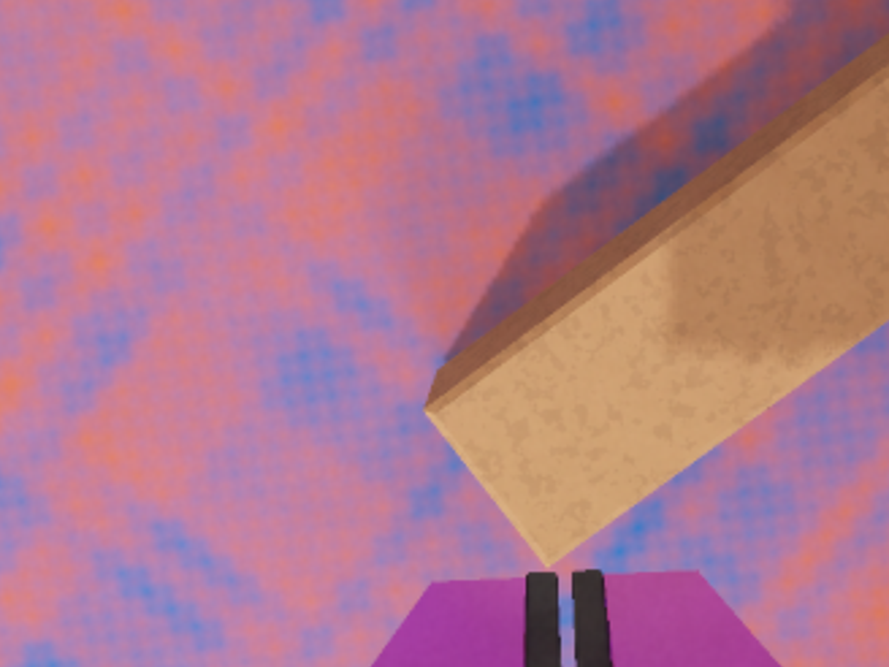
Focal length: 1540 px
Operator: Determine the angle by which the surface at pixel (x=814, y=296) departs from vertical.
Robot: 90 degrees
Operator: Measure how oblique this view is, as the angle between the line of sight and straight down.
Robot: 13 degrees
